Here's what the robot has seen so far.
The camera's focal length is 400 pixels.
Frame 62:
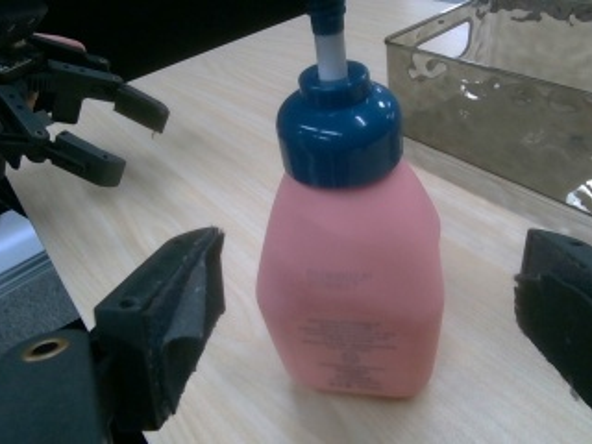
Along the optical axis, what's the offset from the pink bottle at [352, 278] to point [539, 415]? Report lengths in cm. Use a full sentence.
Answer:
Point [539, 415] is farther from the camera than the pink bottle at [352, 278] by 3.5 centimeters.
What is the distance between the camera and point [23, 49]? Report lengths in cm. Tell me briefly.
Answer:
The distance from the camera to point [23, 49] is 29.1 centimeters.
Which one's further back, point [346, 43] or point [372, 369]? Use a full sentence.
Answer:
Comparing how far point [346, 43] and point [372, 369] are from the camera, the farther is point [346, 43].
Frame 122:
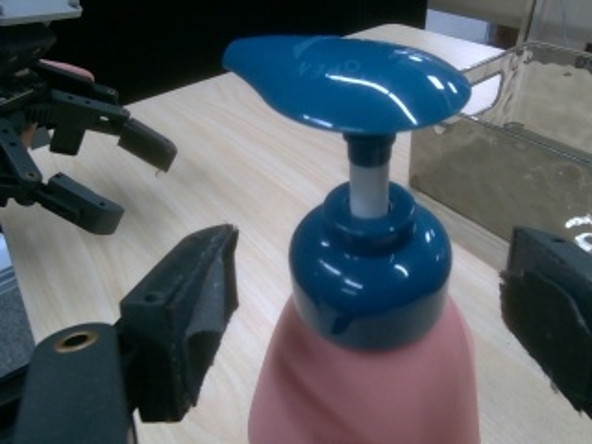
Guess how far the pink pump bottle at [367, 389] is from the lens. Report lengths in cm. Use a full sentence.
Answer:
Relative to the camera, the pink pump bottle at [367, 389] sits at a depth of 9.1 centimeters.
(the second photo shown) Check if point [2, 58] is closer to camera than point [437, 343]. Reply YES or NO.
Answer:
NO
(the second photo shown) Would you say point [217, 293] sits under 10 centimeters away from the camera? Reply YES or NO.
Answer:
YES
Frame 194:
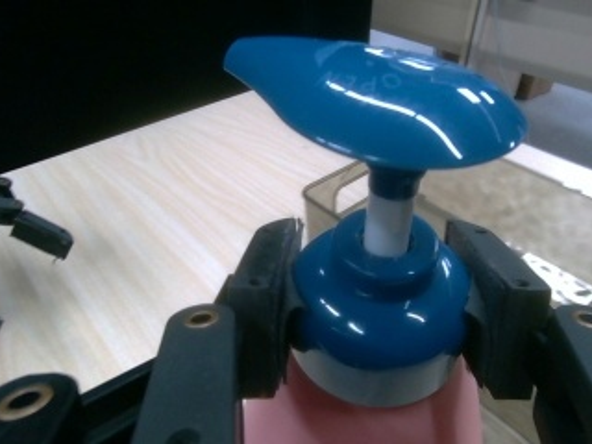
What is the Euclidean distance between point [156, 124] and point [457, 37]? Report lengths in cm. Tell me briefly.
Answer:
Straight-line distance, point [156, 124] to point [457, 37]: 145.9 centimeters.
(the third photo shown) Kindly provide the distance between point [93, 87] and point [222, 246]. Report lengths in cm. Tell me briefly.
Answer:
Point [93, 87] and point [222, 246] are 72.2 centimeters apart.
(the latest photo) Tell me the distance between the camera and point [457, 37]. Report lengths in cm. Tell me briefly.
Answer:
The depth at point [457, 37] is 157.0 centimeters.
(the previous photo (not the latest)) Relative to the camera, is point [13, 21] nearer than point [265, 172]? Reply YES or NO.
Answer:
YES
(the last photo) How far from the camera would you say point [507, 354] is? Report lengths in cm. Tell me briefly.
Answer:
Point [507, 354] is at a depth of 6.3 centimeters.
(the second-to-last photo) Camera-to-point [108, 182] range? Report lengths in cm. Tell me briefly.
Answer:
Point [108, 182] appears at a camera distance of 36.9 centimeters.
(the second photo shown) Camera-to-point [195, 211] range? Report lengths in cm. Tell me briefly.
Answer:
Point [195, 211] appears at a camera distance of 32.3 centimeters.
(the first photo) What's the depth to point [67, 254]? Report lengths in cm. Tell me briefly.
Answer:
The z-distance from the camera to point [67, 254] is 29.3 centimeters.
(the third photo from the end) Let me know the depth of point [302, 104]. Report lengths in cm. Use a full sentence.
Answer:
The estimated depth of point [302, 104] from the camera is 11.4 centimeters.
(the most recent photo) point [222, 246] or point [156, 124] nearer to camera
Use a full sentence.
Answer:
Of point [156, 124] and point [222, 246], the one nearer the lens is point [222, 246].
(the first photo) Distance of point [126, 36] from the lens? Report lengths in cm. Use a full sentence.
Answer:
From where the picture was taken, point [126, 36] is about 86.4 centimeters away.
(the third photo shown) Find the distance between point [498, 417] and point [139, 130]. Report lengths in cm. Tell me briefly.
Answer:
Straight-line distance, point [498, 417] to point [139, 130]: 50.6 centimeters.
